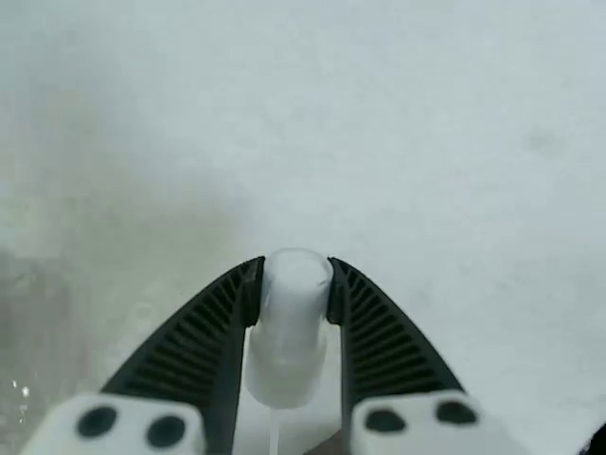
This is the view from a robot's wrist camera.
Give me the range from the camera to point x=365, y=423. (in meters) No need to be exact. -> roughly 0.08 metres
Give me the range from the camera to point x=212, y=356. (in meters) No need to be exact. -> roughly 0.09 metres
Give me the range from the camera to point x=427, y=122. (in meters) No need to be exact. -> roughly 0.17 metres
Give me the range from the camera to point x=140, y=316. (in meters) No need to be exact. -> roughly 0.21 metres
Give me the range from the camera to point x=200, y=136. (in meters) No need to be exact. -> roughly 0.17 metres
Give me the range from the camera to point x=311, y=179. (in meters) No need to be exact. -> roughly 0.18 metres
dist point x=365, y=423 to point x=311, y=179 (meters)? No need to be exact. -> roughly 0.12 metres
